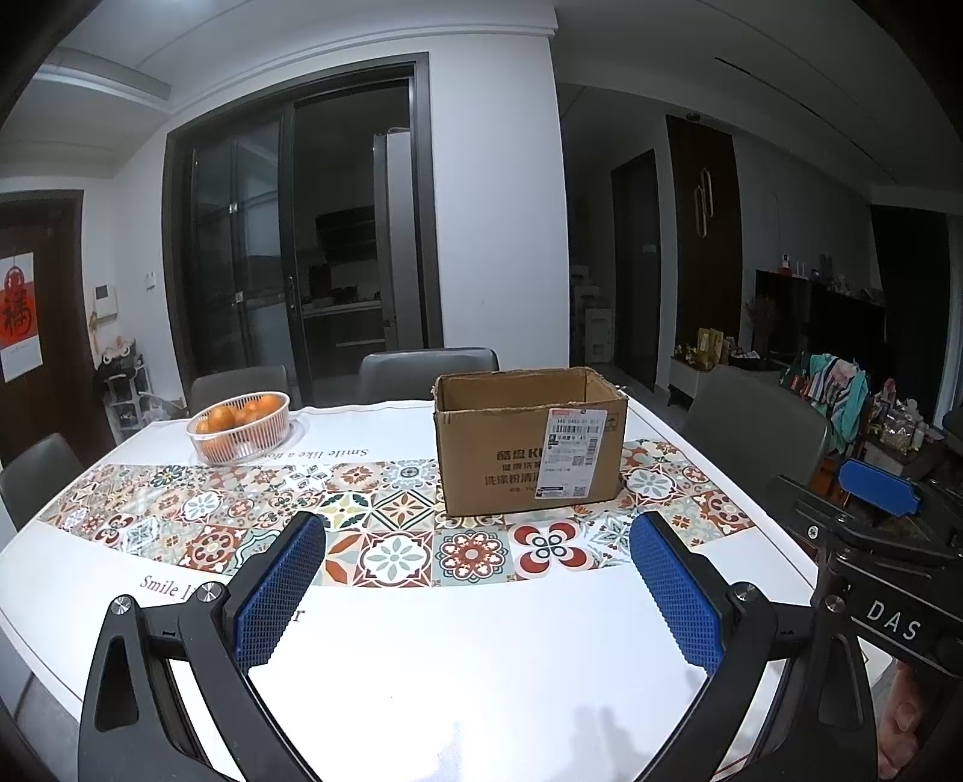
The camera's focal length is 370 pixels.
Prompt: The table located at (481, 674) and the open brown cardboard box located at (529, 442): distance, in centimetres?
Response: Estimated: 26.3 centimeters.

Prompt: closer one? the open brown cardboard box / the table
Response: The table.

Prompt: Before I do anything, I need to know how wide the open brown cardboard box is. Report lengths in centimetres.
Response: Somewhere near 23.3 centimeters.

